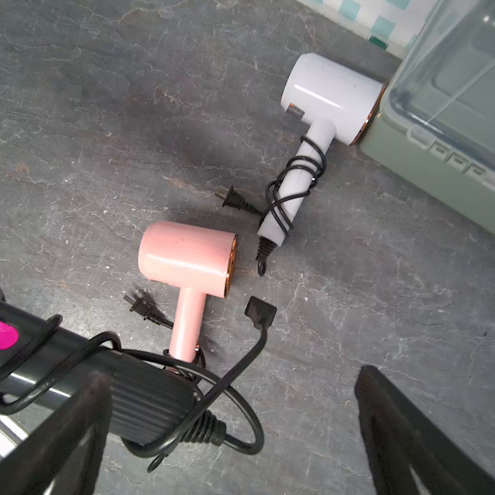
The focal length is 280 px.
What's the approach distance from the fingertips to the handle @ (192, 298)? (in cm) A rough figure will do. 21 cm.
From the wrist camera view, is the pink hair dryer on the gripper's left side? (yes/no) Yes.
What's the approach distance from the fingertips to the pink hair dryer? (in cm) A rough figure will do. 21 cm.
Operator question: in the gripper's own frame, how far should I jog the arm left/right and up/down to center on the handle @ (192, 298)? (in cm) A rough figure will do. 5 cm left, then 12 cm down.
